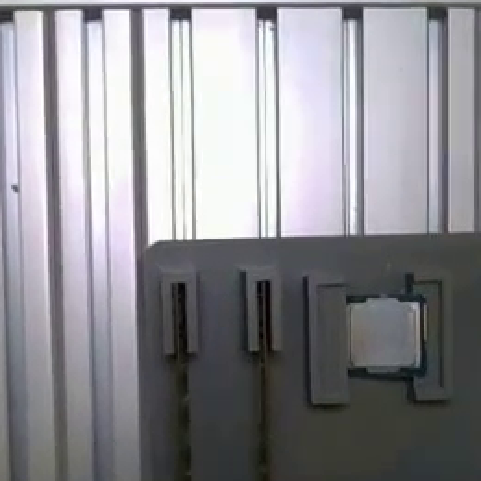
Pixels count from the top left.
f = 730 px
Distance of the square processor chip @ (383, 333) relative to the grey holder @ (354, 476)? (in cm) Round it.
roughly 7 cm
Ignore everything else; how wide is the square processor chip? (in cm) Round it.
Approximately 3 cm.
